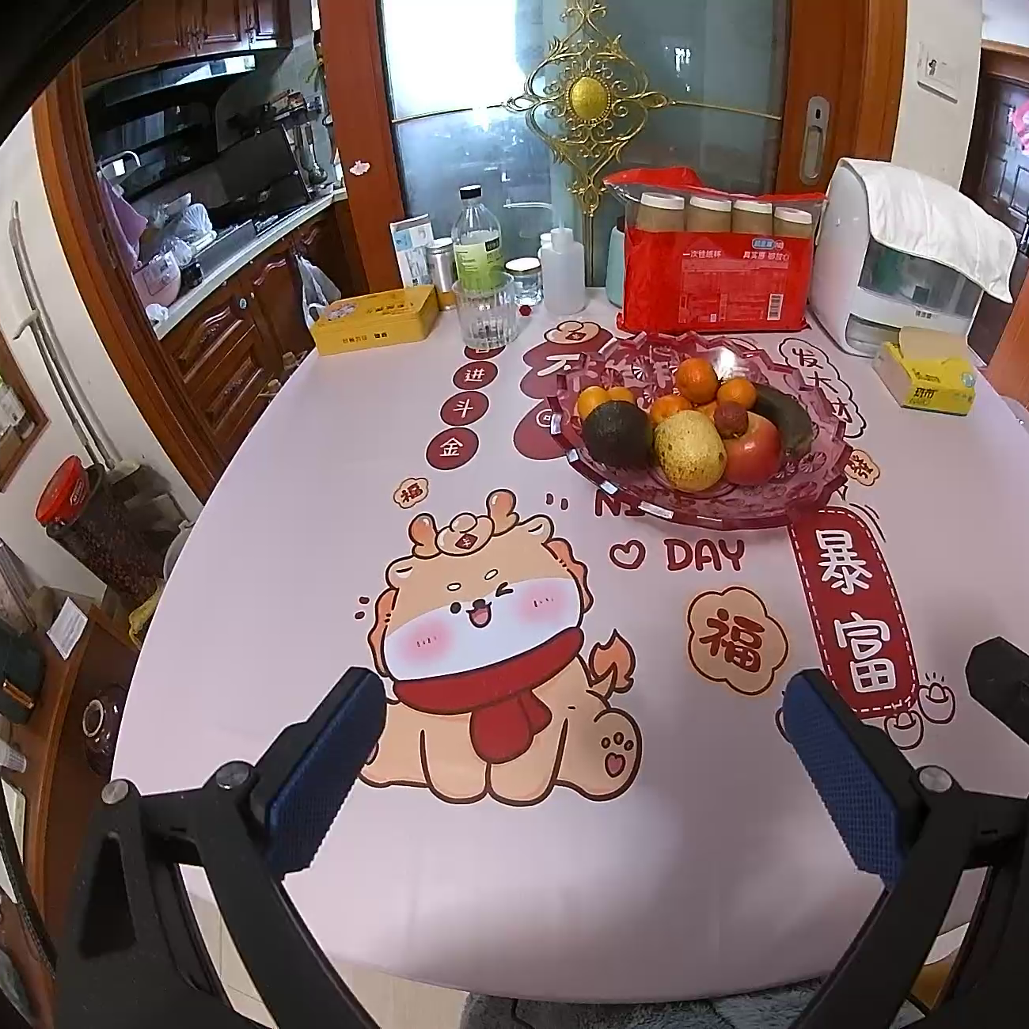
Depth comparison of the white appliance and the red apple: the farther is the white appliance.
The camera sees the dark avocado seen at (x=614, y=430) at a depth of 0.38 metres.
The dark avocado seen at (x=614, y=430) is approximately 0.06 metres in width.
